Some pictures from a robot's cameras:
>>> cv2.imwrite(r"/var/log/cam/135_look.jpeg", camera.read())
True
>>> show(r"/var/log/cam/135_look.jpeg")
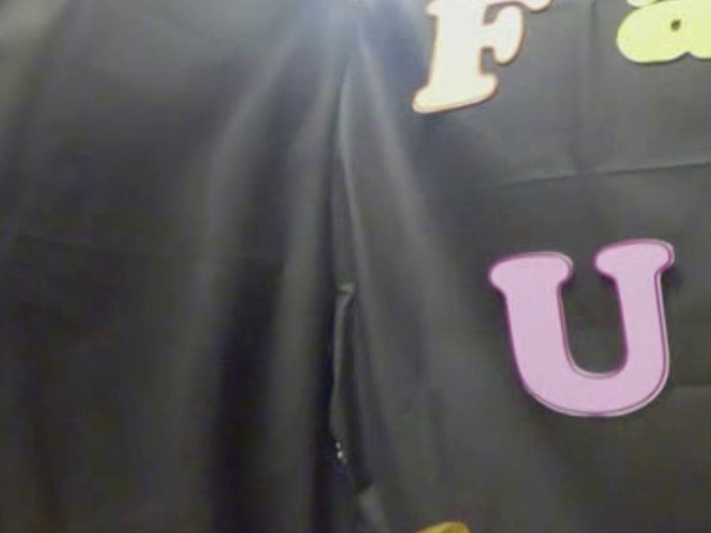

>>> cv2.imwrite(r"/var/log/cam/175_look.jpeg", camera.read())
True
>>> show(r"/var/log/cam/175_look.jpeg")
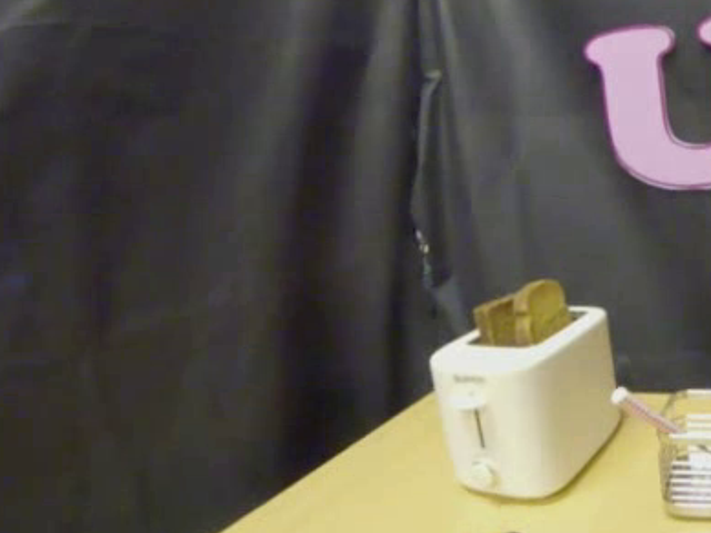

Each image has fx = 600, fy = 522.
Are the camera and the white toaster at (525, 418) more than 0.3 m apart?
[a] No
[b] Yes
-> b
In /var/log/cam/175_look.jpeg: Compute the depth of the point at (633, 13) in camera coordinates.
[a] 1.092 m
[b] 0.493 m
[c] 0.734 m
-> c
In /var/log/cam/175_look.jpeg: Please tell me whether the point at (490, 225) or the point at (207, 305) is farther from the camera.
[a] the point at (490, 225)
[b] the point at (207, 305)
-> a
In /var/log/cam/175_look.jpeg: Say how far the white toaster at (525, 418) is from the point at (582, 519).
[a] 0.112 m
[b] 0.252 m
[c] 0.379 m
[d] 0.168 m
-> a
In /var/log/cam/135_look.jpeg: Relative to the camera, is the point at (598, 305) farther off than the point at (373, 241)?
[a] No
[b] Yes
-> a
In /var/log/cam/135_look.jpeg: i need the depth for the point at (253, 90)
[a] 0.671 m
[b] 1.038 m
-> b
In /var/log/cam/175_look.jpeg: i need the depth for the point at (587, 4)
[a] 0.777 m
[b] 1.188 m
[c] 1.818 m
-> a
